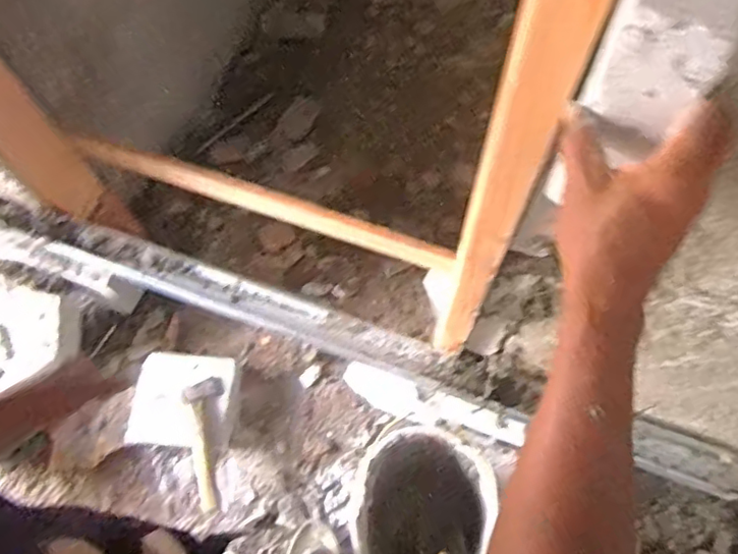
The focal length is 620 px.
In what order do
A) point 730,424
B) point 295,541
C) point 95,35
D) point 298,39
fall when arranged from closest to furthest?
point 730,424 < point 95,35 < point 295,541 < point 298,39

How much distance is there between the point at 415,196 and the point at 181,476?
90.7cm

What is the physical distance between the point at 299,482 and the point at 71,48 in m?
0.983

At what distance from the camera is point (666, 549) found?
4.333ft

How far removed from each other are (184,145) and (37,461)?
842 mm

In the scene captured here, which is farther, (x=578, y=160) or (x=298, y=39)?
(x=298, y=39)

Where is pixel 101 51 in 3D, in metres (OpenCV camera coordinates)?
(-0.522, -0.441, 1.224)

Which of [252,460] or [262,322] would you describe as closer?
[262,322]

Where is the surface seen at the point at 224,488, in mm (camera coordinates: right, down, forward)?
(-313, 459, 1351)

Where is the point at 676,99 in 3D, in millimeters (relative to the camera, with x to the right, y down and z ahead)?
(175, -101, 345)

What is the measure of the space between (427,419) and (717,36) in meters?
1.111

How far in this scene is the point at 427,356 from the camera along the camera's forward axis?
1130 millimetres

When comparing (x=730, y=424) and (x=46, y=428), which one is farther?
(x=46, y=428)

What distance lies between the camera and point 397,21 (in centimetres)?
175.2

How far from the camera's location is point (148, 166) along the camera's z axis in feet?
3.738

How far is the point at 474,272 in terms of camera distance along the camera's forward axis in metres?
0.762

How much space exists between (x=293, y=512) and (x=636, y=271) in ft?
3.769

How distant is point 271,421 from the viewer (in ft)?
4.649

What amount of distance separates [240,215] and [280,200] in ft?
1.534

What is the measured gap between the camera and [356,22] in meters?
1.722

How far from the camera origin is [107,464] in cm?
135.2

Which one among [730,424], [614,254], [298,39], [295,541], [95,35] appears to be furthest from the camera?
[298,39]

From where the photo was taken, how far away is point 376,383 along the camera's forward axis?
144.8cm
